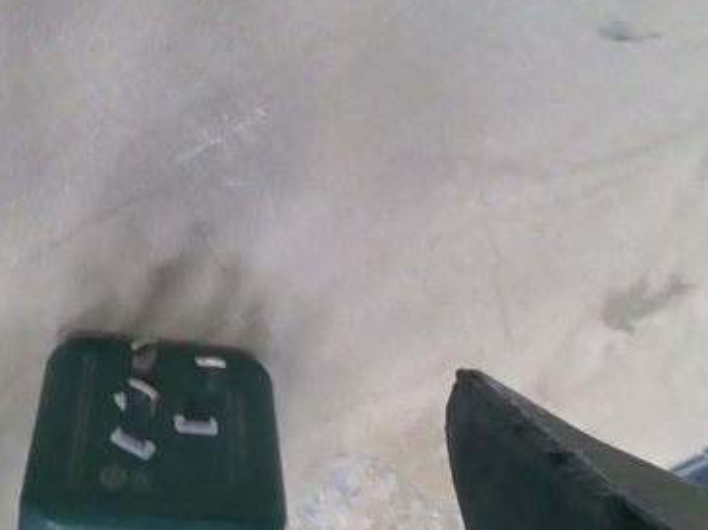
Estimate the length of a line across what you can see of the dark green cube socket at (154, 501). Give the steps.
True span: about 5.5 cm
Edge pixels: (24, 491), (283, 511)
Span in the image = sqrt((283 - 24)^2 + (511 - 491)^2) = 260 px
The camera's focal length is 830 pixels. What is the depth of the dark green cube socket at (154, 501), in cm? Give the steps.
Depth = focal length * true span / span in the image = 830 * 5.5 / 260 = 17.6 cm
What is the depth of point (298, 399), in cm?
22.9
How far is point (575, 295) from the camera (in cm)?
21.2
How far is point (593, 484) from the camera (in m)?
0.091
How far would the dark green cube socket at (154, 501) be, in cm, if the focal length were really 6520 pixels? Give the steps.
Depth = focal length * true span / span in the image = 6520 * 5.5 / 260 = 137.9 cm
